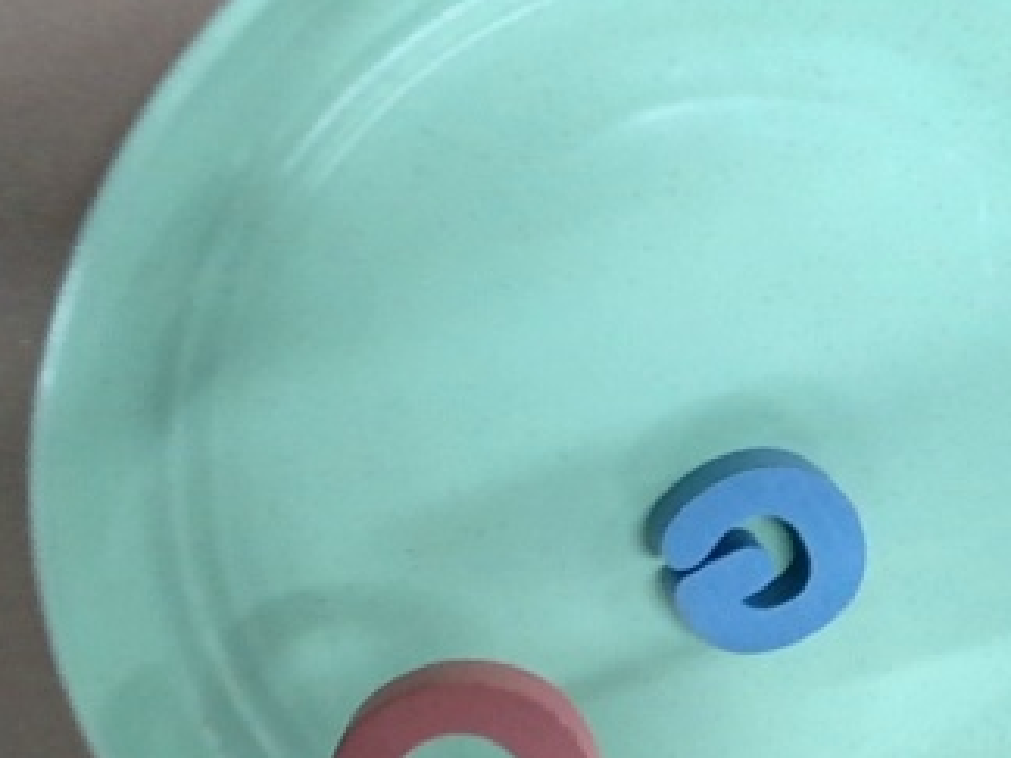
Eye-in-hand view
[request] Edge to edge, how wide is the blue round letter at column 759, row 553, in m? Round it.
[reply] 0.03
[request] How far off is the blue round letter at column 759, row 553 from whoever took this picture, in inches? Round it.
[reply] 7
